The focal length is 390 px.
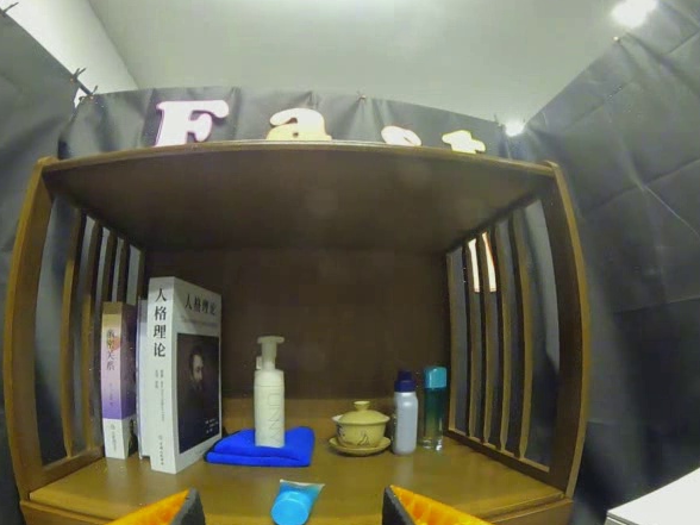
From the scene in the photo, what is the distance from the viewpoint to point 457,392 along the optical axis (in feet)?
1.961

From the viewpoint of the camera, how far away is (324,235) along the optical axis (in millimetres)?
601

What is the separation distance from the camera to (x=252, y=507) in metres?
0.283

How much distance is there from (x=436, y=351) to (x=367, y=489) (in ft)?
1.168

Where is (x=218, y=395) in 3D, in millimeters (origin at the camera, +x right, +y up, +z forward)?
(-191, -221, 516)

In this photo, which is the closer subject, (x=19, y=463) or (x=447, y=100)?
(x=19, y=463)

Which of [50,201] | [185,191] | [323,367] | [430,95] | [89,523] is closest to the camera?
[89,523]

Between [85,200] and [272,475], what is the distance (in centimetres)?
44.0

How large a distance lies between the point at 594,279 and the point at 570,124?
0.638 metres

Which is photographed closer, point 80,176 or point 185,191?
point 80,176

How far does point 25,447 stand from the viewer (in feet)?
0.741

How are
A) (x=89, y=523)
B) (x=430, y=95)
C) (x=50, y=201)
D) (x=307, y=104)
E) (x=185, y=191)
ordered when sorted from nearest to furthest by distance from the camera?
(x=89, y=523) → (x=50, y=201) → (x=185, y=191) → (x=307, y=104) → (x=430, y=95)

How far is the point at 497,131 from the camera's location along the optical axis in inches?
60.93

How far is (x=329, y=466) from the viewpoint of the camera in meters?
0.430

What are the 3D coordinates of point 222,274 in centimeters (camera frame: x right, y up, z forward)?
(-21.7, -2.0, 64.3)

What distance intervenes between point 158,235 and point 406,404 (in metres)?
0.463

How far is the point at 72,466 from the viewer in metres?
0.293

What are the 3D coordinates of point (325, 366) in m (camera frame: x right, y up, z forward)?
(-0.038, -0.196, 0.626)

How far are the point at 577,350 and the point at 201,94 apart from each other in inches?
65.02

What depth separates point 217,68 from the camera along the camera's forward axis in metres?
2.021

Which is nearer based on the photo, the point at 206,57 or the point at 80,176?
the point at 80,176

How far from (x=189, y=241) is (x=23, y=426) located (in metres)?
0.415

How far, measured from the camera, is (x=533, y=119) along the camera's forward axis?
1.377 m
